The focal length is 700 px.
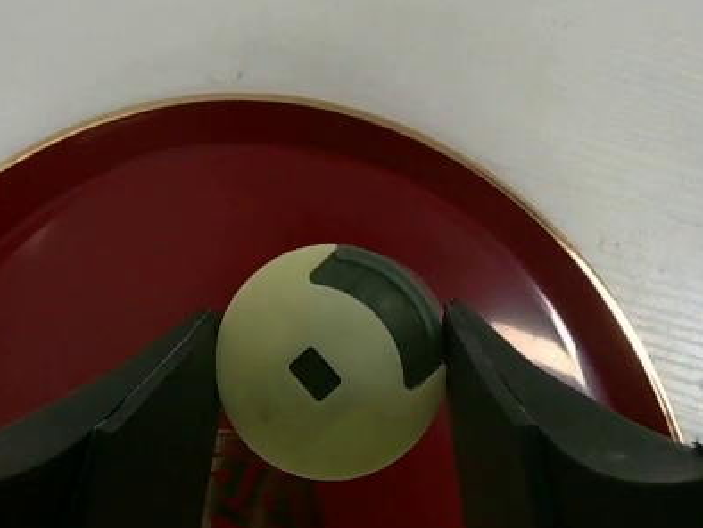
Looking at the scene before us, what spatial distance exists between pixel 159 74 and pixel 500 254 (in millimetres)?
152

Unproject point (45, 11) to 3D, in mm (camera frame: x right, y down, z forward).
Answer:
(-130, -107, 292)

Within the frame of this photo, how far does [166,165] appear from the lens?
10.51 inches

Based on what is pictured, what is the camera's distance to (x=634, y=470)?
2.53 inches

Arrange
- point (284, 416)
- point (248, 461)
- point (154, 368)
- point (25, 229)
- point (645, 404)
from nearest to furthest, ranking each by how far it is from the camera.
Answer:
1. point (154, 368)
2. point (284, 416)
3. point (645, 404)
4. point (248, 461)
5. point (25, 229)

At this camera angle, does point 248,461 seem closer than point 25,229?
Yes

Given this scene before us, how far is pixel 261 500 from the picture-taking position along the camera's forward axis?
0.800ft

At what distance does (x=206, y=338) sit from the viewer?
0.13m

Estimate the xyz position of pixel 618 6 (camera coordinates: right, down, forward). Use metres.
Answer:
(0.102, -0.099, 0.262)

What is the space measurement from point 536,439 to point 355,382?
6.3 cm

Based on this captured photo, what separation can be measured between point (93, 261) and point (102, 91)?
0.231ft

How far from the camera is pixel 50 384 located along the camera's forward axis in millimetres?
261

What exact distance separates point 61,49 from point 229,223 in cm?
10.8

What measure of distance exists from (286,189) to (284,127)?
2.4 cm

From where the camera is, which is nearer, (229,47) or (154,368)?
(154,368)

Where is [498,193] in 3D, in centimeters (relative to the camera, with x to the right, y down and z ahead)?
(4.9, -2.3, 23.1)

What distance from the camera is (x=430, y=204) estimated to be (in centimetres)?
25.5

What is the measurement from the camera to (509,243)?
24.6cm

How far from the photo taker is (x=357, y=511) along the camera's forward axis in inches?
9.48

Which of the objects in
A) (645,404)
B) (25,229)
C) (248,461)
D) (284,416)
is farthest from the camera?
(25,229)

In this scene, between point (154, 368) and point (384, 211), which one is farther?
point (384, 211)

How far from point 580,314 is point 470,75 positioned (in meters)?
0.10

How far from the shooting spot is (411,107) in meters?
0.27
